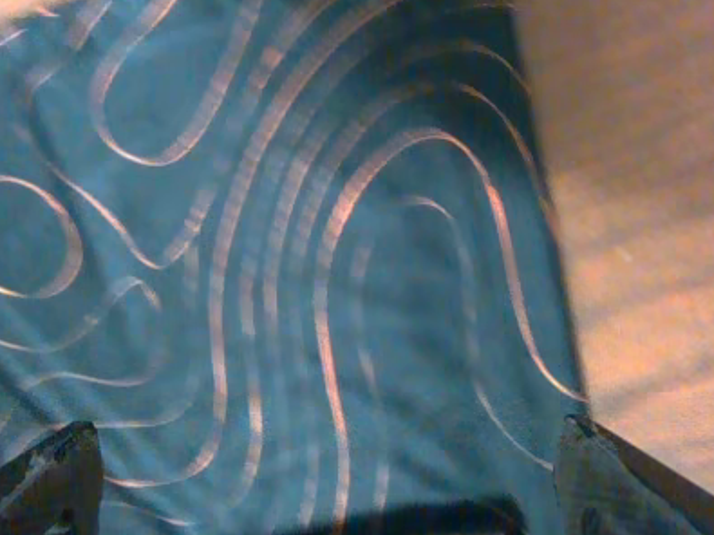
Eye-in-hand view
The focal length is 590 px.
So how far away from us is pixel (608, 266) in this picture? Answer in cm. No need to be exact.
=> About 17 cm from the camera.
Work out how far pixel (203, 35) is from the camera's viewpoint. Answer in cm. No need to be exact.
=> Pixel (203, 35) sits about 18 cm away.
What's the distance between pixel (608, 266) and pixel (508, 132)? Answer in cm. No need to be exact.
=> The distance is about 5 cm.
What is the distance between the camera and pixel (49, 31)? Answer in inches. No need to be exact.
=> Approximately 7 in.
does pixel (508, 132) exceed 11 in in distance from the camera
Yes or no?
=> no
